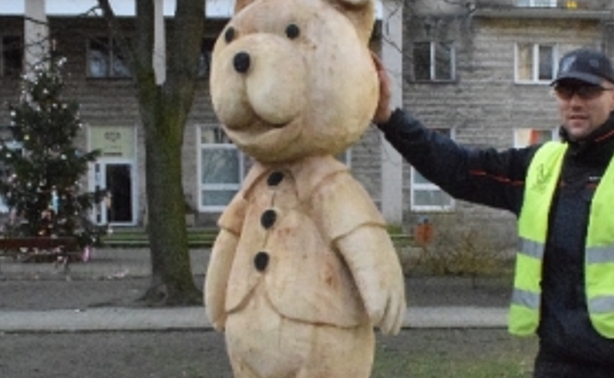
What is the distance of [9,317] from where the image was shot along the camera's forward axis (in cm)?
1567

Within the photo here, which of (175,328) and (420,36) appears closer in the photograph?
(175,328)

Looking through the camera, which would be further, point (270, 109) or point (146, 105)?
point (146, 105)

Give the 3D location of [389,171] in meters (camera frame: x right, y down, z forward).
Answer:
(2.26, -0.48, 31.25)

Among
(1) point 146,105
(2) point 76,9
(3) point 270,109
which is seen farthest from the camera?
(2) point 76,9

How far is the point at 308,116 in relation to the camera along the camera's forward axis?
157 inches

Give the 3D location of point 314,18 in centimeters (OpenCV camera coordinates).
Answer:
(3, -58, 402)

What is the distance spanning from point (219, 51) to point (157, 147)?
11.3m

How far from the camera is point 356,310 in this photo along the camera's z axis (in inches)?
158

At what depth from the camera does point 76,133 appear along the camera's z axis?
79.8ft

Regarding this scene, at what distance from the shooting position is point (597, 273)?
379cm

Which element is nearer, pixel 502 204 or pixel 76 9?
pixel 502 204

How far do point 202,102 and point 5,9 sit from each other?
5511mm

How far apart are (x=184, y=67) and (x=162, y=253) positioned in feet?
8.33

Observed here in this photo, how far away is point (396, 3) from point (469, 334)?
16.9m

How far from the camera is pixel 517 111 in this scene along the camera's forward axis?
105 feet

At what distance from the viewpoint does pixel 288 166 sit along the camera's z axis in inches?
163

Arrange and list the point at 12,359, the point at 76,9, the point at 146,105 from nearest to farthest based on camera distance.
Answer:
1. the point at 12,359
2. the point at 146,105
3. the point at 76,9

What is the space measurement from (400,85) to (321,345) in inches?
1111

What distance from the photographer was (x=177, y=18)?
49.5 ft

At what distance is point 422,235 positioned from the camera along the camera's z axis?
2019cm

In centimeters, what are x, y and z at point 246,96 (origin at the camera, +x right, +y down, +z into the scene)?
(-20, -31, 392)

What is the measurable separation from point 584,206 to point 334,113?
92 centimetres
